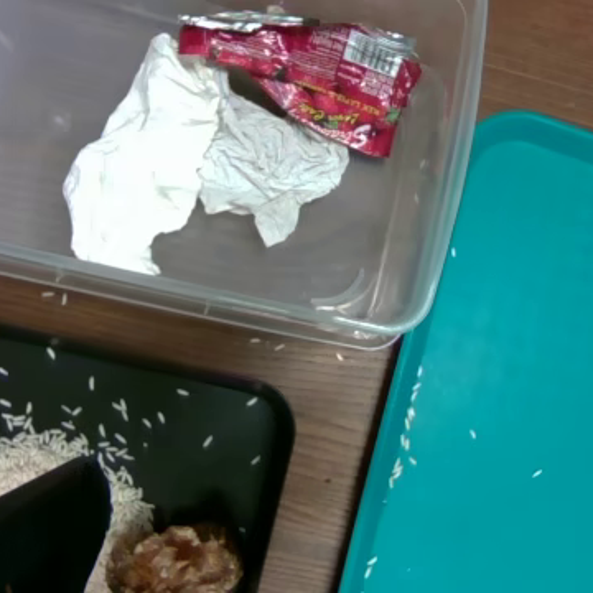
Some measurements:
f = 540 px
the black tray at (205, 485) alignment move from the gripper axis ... Left by 9.0 centimeters / down by 15.6 centimeters
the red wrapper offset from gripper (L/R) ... Left by 1.7 centimeters
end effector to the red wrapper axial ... 27.1 centimeters
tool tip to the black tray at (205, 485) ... 23.7 centimeters
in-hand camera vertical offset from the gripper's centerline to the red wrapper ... Up by 5.3 centimeters
